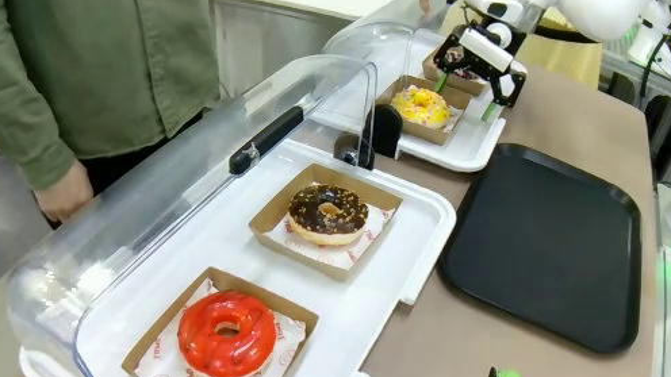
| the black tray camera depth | 59.4 cm |
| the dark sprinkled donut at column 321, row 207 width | 9.0 cm |
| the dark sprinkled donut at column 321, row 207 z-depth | 57.4 cm |
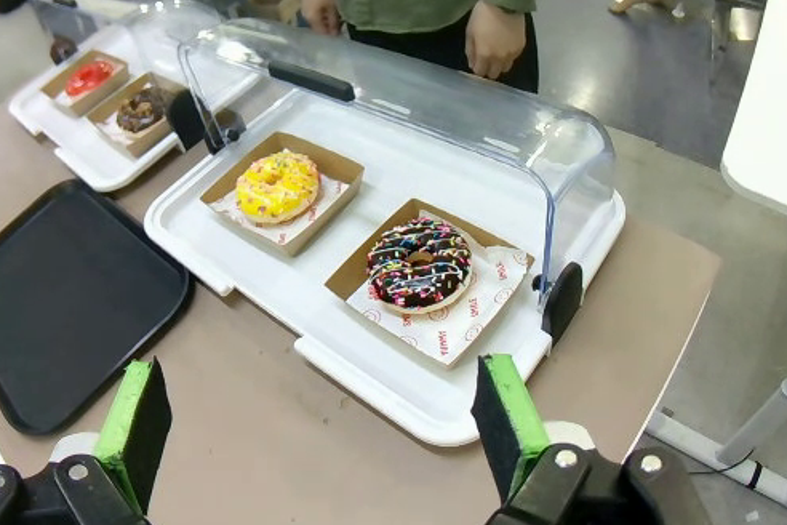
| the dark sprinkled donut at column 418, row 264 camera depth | 50.2 cm |
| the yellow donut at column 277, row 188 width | 9.1 cm |
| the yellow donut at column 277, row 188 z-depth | 61.2 cm |
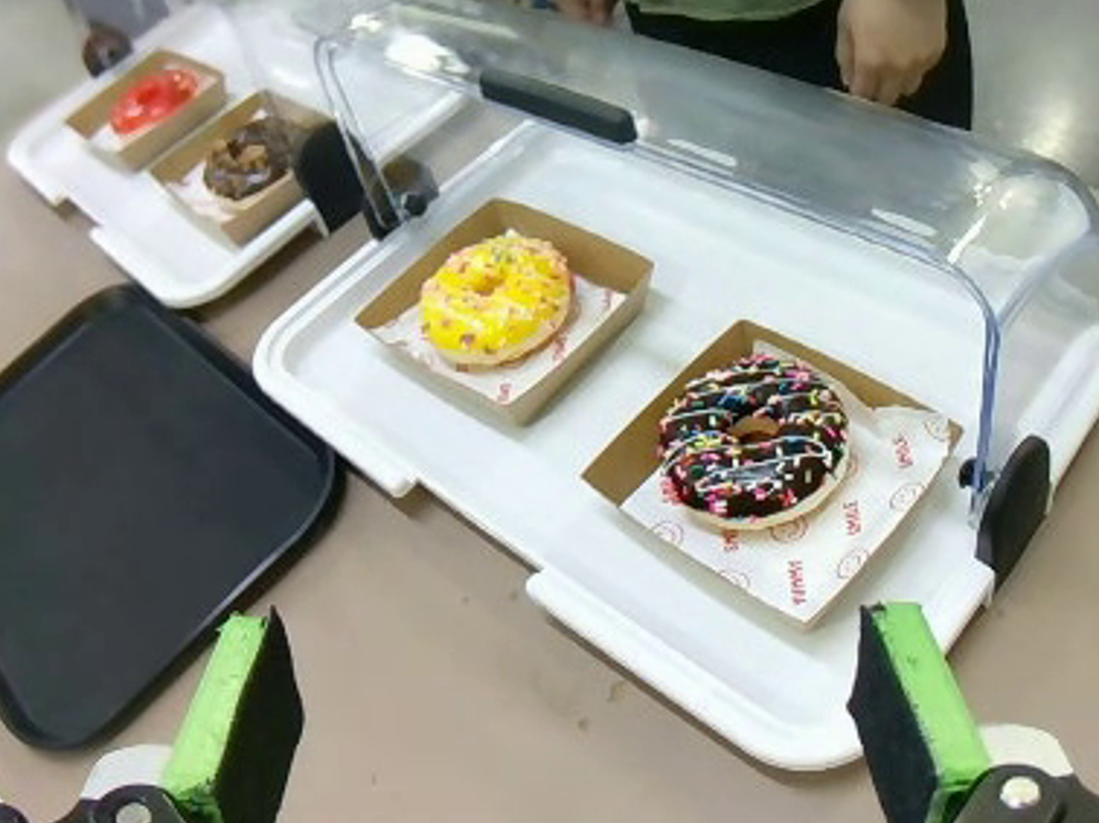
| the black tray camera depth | 61.4 cm |
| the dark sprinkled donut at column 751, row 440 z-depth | 50.2 cm |
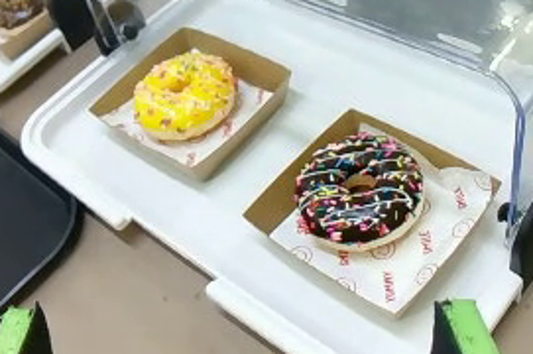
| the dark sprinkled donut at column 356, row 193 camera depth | 50.2 cm |
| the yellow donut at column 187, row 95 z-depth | 61.1 cm |
